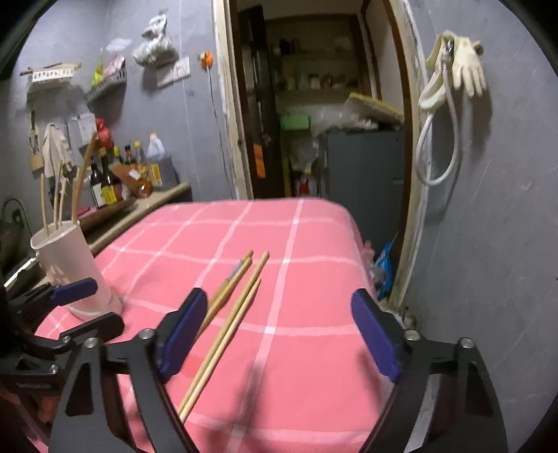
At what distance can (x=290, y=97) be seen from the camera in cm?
169.8

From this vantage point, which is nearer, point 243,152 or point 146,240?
point 146,240

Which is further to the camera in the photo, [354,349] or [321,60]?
[321,60]

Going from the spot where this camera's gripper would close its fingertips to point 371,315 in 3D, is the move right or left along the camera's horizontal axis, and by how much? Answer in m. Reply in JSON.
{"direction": "right", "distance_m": 0.041}

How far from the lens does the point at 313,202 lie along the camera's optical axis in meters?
0.44

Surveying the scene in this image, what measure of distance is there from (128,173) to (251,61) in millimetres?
1206

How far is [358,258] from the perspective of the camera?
27.5 cm

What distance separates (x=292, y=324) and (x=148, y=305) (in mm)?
180

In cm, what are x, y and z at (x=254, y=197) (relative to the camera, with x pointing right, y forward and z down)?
(-9.6, 91.9, -15.3)

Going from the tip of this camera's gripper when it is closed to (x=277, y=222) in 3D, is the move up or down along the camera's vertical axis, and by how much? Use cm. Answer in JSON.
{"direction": "up", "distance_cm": 5.4}

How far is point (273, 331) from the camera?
0.19 m

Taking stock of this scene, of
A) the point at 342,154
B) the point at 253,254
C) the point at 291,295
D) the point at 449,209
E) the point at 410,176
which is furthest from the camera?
the point at 342,154

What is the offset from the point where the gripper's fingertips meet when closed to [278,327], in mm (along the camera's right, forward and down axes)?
(1, 62, 54)

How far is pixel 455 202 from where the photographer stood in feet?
1.87

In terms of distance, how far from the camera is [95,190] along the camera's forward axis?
0.70 m

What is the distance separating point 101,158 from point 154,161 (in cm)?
27.7

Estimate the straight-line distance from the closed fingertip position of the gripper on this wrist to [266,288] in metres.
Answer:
0.12

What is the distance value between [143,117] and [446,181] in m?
1.31

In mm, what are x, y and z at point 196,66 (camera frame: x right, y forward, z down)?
(-312, 603, -648)

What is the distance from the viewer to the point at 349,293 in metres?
0.22

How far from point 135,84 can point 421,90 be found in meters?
1.20

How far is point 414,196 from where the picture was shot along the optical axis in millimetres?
724

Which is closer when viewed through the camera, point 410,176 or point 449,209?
point 449,209

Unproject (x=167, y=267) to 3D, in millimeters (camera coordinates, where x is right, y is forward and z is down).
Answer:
(-164, 289, 52)

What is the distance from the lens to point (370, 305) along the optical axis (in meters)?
0.09

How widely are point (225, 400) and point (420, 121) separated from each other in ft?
2.91

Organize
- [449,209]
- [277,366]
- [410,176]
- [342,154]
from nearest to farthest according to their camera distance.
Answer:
1. [277,366]
2. [449,209]
3. [410,176]
4. [342,154]
